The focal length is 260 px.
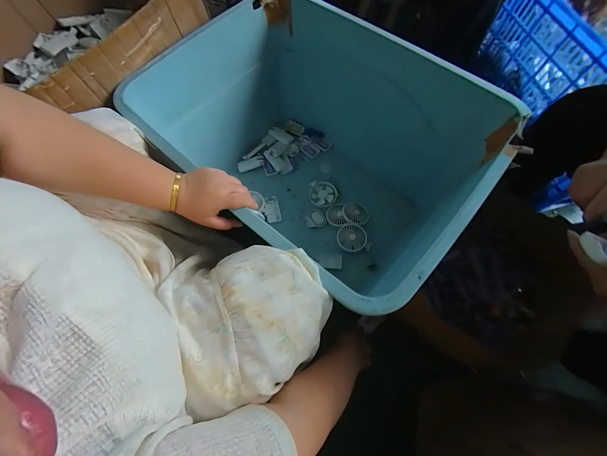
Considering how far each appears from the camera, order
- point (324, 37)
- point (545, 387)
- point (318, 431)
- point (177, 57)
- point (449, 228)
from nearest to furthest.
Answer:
point (318, 431), point (449, 228), point (545, 387), point (177, 57), point (324, 37)

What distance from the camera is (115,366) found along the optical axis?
0.196m

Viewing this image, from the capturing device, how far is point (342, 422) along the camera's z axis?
631 mm

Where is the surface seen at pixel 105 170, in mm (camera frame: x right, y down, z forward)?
(-270, -78, 356)

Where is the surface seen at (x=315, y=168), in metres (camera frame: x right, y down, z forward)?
(0.042, -0.207, 0.906)

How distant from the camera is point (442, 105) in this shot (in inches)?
24.61

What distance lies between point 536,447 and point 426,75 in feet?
2.250

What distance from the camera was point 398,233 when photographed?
0.807m

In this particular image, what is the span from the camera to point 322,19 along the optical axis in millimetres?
633

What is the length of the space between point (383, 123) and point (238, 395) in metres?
0.758

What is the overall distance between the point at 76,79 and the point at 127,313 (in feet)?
1.612

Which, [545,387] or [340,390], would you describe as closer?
[340,390]

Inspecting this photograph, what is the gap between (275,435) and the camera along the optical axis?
0.278m

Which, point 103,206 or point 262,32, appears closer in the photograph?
point 103,206

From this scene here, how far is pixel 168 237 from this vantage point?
507 mm

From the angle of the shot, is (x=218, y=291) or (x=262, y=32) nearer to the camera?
(x=218, y=291)

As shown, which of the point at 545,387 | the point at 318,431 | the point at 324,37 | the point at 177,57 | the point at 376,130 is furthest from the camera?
the point at 376,130

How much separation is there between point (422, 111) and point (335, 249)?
437 millimetres

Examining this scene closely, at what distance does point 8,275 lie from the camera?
7.42 inches

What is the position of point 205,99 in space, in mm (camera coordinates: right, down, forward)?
(-269, -352, 713)

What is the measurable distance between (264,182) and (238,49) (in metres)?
0.378

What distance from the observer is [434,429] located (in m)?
0.551

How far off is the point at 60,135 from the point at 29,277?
0.684ft
